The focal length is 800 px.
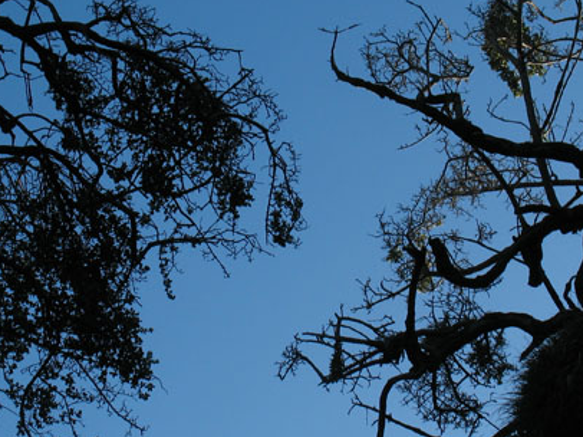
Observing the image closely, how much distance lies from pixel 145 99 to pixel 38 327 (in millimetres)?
2440

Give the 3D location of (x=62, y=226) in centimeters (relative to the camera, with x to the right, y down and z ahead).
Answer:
(-229, 8, 786)

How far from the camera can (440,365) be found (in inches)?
363

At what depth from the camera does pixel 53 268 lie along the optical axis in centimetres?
780

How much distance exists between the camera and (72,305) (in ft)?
25.1

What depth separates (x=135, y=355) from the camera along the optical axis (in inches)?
302

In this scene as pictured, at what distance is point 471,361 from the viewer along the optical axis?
9420mm

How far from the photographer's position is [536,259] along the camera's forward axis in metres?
8.88

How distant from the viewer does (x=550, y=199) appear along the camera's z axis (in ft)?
36.3

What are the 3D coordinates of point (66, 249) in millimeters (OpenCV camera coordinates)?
(-2228, 306, 7808)

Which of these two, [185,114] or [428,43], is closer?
[185,114]

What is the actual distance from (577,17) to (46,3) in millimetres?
8065

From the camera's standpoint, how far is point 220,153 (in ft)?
25.4

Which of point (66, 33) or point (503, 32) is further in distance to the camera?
point (503, 32)

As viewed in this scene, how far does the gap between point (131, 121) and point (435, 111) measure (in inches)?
130

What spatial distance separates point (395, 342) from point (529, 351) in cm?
197

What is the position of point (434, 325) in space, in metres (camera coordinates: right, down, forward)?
(1.73, 1.30, 10.02)

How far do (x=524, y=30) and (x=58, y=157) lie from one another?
7.94 metres

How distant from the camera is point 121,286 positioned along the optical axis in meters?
7.81

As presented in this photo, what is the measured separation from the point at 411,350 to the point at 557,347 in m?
3.57

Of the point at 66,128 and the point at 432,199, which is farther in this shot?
the point at 432,199
